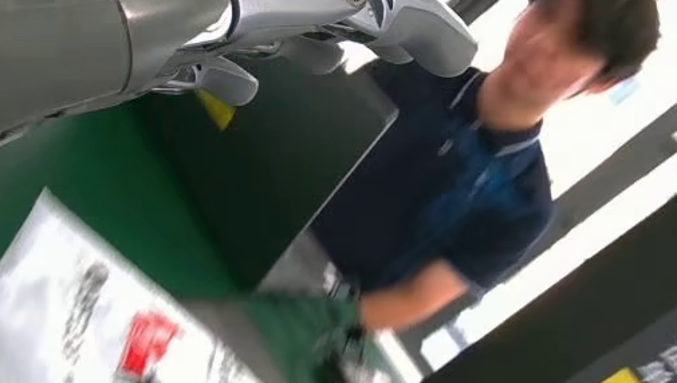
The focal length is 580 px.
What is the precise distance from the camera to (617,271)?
30.0 centimetres

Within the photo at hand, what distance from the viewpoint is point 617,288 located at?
298mm

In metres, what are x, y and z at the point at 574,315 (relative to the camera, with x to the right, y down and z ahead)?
(0.124, 0.065, 0.305)

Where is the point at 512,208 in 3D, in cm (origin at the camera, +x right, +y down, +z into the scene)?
(25.7, 2.6, 86.5)

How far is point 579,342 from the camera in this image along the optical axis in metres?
0.302

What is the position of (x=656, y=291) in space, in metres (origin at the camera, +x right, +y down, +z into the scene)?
(0.159, 0.050, 0.291)

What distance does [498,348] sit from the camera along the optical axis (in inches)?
12.57

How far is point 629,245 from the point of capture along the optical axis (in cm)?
30.0

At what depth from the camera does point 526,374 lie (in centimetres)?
31.1

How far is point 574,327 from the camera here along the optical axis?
0.997 feet

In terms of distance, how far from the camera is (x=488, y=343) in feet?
1.057

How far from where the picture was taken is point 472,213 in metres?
0.877
